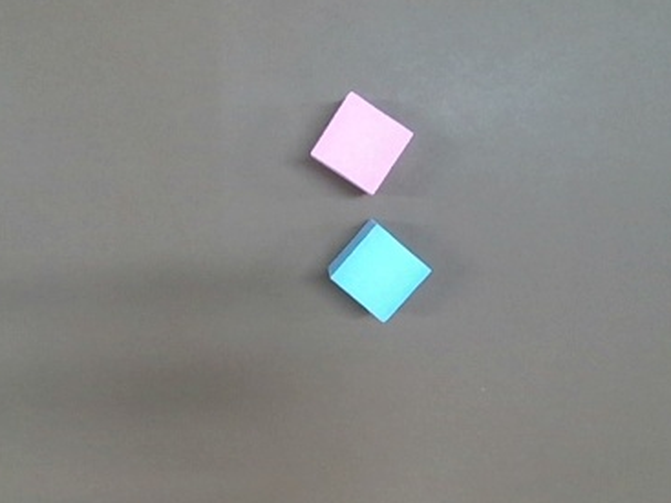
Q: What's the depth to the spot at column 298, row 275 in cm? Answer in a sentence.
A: The spot at column 298, row 275 is at a depth of 64.5 cm.
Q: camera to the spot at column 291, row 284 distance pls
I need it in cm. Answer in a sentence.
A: The distance between the lens and the spot at column 291, row 284 is 64.6 cm.
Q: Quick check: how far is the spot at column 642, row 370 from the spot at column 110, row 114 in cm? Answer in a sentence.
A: The segment joining the spot at column 642, row 370 and the spot at column 110, row 114 has a length of 53.7 cm.
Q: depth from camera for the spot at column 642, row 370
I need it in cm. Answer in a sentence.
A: The estimated depth of the spot at column 642, row 370 from the camera is 66.4 cm.
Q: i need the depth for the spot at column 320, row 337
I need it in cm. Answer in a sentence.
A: From the viewpoint of this photo, the spot at column 320, row 337 is 65.3 cm away.
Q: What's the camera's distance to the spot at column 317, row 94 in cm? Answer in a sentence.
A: The z-distance from the camera to the spot at column 317, row 94 is 62.6 cm.
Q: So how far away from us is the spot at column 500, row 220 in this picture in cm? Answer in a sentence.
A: As far as I can tell, the spot at column 500, row 220 is 64.4 cm from the camera.
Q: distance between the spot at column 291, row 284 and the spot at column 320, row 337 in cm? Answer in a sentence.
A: In the real scene, the spot at column 291, row 284 and the spot at column 320, row 337 are separated by 5.6 cm, point to point.
